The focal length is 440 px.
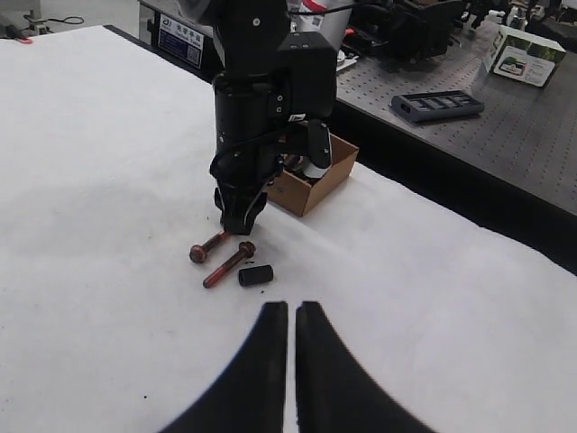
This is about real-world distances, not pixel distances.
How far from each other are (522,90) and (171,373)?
1.037m

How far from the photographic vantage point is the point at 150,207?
53.6cm

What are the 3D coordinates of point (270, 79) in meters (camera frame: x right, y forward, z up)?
(-0.020, 0.402, 0.106)

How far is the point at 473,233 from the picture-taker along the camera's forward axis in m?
0.641

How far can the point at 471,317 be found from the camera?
507 millimetres

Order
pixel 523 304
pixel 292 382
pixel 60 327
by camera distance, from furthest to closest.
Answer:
pixel 523 304 > pixel 60 327 > pixel 292 382

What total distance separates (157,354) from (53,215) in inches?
8.48

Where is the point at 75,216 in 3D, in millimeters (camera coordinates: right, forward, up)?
(-245, 498, -23)

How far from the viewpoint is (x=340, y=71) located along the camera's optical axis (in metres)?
0.885

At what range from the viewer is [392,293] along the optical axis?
510 millimetres

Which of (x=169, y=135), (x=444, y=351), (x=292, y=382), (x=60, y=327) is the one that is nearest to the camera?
(x=292, y=382)

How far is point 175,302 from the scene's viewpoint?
0.435 metres

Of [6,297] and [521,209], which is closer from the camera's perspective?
[6,297]

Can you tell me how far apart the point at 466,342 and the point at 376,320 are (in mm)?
100

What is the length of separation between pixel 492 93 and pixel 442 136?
0.342 metres

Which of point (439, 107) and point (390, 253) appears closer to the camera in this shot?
point (390, 253)

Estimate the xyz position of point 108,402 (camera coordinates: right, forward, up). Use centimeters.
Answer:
(-14.5, 34.9, -16.3)

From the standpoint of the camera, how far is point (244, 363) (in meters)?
0.083

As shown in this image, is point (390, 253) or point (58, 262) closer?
point (58, 262)

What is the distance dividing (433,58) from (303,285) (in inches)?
33.18

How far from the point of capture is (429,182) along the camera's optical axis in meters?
0.740

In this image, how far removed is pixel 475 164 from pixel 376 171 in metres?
0.161

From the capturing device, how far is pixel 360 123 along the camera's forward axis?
2.529 feet
